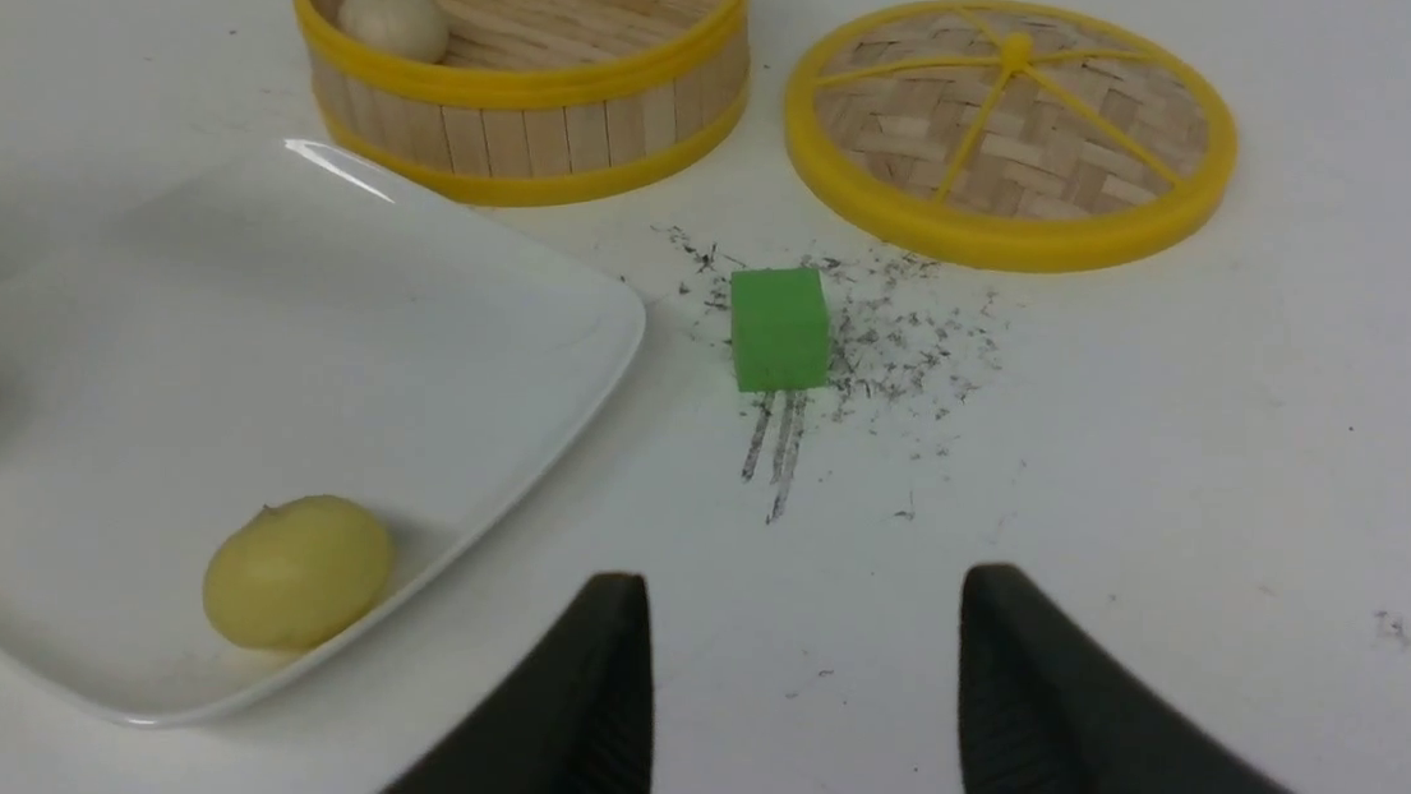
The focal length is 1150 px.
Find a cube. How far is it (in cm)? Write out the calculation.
Position in the image: (779, 310)
Edge pixels: (778, 270), (782, 390)
Span in pixels = sqrt((782 - 778)^2 + (390 - 270)^2) = 120 px
Real span ≈ 4.7 cm
Distance from the camera = focal length * real span / span in pixels = 1150 * 4.7 / 120 = 45.0 cm
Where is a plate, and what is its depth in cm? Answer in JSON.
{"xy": [303, 336], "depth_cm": 46.5}
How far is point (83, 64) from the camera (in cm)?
61.7
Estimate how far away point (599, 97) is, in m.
0.509
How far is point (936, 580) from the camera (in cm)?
39.2
